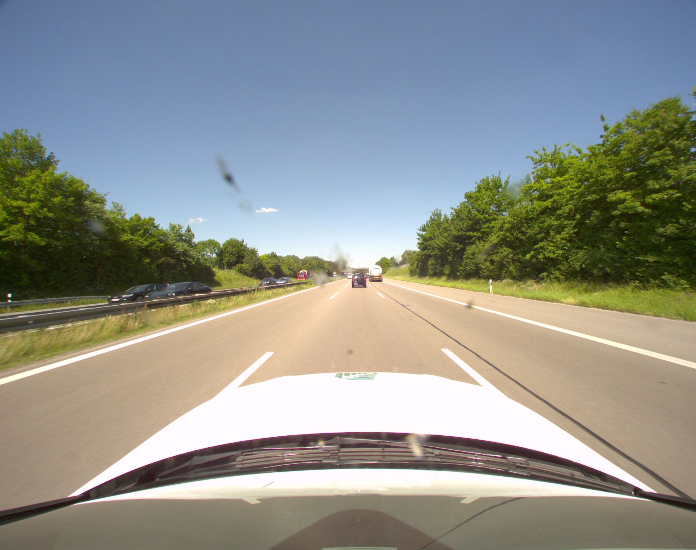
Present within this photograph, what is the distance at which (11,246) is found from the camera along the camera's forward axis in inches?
911

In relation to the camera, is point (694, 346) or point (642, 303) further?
point (642, 303)

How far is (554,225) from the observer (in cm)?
1845

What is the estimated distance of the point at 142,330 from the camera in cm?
766

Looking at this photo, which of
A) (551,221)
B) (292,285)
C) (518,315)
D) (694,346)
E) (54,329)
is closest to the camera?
(694,346)

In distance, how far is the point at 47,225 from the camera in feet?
83.4

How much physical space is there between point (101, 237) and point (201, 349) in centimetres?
3486

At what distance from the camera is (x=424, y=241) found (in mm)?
56183

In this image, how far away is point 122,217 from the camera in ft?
113

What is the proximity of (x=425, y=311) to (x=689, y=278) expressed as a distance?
1184cm

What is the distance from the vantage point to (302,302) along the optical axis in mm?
14806

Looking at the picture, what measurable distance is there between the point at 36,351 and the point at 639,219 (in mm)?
23052

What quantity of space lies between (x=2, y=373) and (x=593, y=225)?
24609 mm

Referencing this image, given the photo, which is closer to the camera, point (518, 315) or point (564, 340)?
point (564, 340)

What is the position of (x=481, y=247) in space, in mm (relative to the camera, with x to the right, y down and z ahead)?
(14504, -2863, 29455)

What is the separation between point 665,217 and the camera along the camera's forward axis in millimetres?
11936

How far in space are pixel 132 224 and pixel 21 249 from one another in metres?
13.1

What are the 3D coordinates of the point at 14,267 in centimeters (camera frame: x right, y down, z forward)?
(-2977, -55, 2293)

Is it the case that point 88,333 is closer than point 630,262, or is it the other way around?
point 88,333

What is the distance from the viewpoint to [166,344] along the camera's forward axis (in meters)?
5.97

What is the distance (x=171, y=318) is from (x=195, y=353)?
16.8 feet

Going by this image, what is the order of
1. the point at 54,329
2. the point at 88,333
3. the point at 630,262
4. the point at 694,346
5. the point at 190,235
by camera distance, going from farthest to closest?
the point at 190,235 > the point at 630,262 > the point at 88,333 > the point at 54,329 > the point at 694,346

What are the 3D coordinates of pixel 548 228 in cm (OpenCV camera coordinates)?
(1469, -332, 1954)
